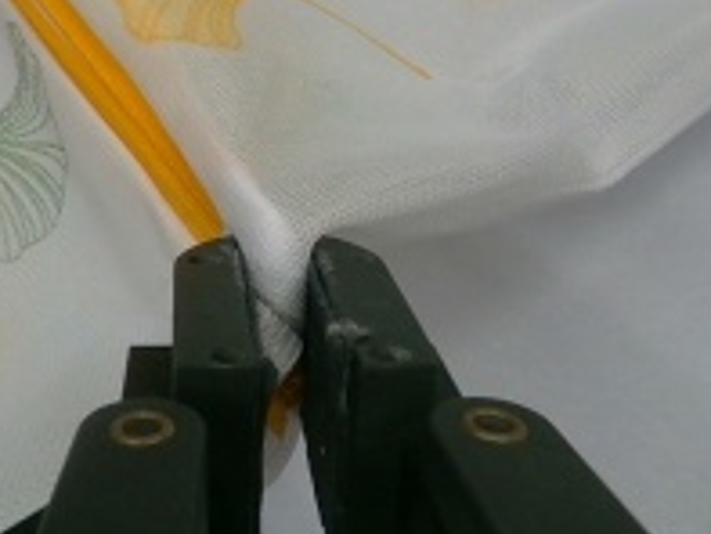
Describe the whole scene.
Two dark gripper jaws reach in from the bottom of the view and pinch a fold of thin white fabric-like material. The material has an orange strip and leaf-like or shell-like patterns in green and yellow-orange. A plain pale surface is visible on the right.

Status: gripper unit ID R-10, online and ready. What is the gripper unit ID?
R-10

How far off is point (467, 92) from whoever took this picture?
About 17.5 cm.

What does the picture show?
A dark two-jawed gripper is pinching a fold of white patterned material.

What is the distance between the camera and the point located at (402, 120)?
About 15.5 cm.

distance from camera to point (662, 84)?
About 17.8 cm.

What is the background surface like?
It is a plain, pale grey-white surface.

